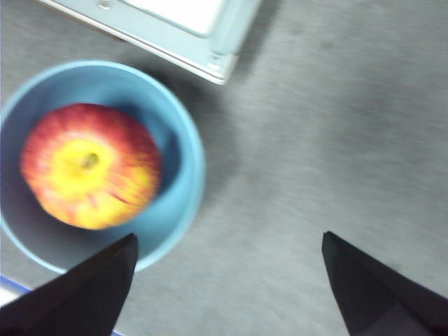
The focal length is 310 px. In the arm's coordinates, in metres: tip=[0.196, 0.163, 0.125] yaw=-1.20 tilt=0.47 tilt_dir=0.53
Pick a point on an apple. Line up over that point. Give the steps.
Apple: at (91, 161)
Going straight down, the gripper lands at: (240, 221)
Gap right in the picture ≈ -0.077 m
Gap up in the picture ≈ 0.035 m
Picture right, in the arm's axes = (cos(yaw), sin(yaw)) = (cos(-1.20), sin(-1.20)) = (0.362, -0.932)
Picture up, in the arm's axes = (-sin(yaw), cos(yaw)) = (0.932, 0.362)
Move = gap right × picture right + gap up × picture up = -0.077 × (0.362, -0.932) + 0.035 × (0.932, 0.362) = (0.005, 0.084) m
Target = tip + move = (0.196, 0.163) + (0.005, 0.084) = (0.201, 0.247) m
Distance to move = √(0.005² + 0.084²) = 0.084 m
Lined up before moving (within 0.02 m)? 0.084 ≥ 0.02, so no
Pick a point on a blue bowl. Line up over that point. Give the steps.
Blue bowl: at (58, 245)
Going straight down, the gripper lands at: (240, 221)
Gap right in the picture ≈ -0.108 m
Gap up in the picture ≈ -0.012 m
Picture right, in the arm's axes = (cos(yaw), sin(yaw)) = (cos(-1.20), sin(-1.20)) = (0.362, -0.932)
Picture up, in the arm's axes = (-sin(yaw), cos(yaw)) = (0.932, 0.362)
Move = gap right × picture right + gap up × picture up = -0.108 × (0.362, -0.932) + (-0.012) × (0.932, 0.362) = (-0.050, 0.096) m
Target = tip + move = (0.196, 0.163) + (-0.050, 0.096) = (0.146, 0.259) m
Distance to move = √((-0.050)² + 0.096²) = 0.108 m
Lined up before moving (within 0.02 m)? 0.108 ≥ 0.02, so no
